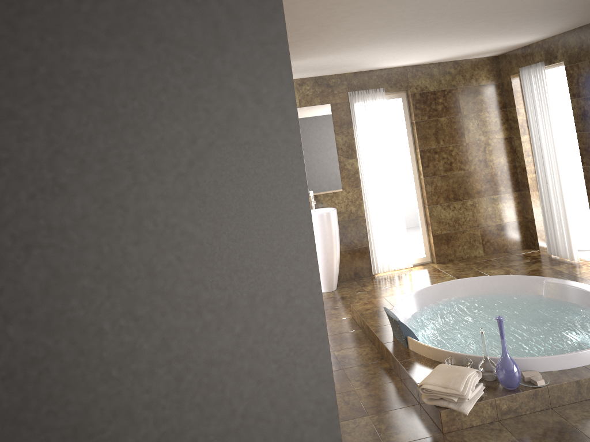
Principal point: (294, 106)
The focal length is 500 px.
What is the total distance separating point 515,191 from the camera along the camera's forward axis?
21.0 feet

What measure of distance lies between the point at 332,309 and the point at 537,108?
3.28 metres

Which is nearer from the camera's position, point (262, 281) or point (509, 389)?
point (262, 281)

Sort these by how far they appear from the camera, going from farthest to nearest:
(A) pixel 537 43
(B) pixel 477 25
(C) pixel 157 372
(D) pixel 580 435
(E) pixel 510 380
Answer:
(A) pixel 537 43 → (B) pixel 477 25 → (E) pixel 510 380 → (D) pixel 580 435 → (C) pixel 157 372

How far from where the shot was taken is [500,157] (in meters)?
6.41

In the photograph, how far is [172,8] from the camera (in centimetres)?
217

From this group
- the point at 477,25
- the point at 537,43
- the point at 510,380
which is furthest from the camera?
the point at 537,43

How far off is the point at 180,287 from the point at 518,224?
548 centimetres

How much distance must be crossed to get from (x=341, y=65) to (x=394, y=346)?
9.42ft

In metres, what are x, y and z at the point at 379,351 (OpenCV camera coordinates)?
(0.67, 1.92, 3.91)

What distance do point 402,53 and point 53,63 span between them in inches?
151

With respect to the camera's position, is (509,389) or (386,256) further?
(386,256)

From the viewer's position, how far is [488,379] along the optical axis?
3028 millimetres

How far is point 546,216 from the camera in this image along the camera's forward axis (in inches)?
231

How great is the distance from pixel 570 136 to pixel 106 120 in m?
5.77

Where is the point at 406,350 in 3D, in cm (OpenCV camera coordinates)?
(81, 177, 361)

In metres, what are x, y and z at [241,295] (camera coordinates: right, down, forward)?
(-0.23, 0.80, 2.10)

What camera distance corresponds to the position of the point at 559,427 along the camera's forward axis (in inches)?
107

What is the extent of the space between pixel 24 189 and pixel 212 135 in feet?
2.57

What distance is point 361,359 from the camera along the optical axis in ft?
12.6

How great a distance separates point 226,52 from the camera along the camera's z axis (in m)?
2.19

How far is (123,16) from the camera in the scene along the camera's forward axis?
7.02ft
